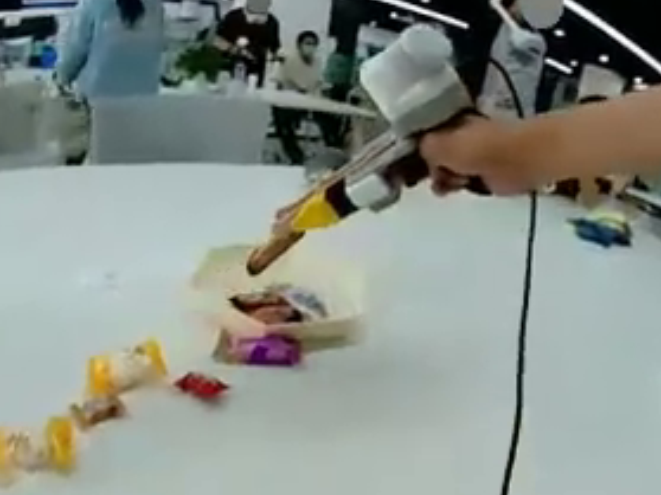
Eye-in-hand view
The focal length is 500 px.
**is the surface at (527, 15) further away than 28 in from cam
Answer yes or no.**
yes

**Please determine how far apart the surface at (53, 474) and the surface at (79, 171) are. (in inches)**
approximately 33.9 in

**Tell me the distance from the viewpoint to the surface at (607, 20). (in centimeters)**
approximately 490.3 cm

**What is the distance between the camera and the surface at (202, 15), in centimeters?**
approximately 584.9 cm

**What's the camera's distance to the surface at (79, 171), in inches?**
approximately 39.5 in

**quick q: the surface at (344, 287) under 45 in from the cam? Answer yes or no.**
yes

